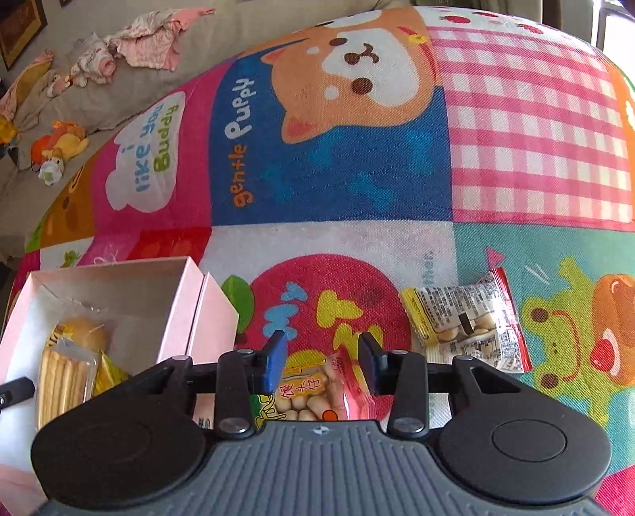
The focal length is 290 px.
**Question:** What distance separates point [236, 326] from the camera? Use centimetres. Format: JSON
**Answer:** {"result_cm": 19.1}

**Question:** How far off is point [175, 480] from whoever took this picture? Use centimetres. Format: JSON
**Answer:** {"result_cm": 3.7}

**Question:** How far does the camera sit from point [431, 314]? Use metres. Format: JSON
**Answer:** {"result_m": 0.162}

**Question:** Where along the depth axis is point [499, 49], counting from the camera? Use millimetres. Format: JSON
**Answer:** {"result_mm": 167}

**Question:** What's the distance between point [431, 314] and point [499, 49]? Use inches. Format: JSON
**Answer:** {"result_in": 9.2}

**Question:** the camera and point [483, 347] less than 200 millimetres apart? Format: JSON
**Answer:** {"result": true}

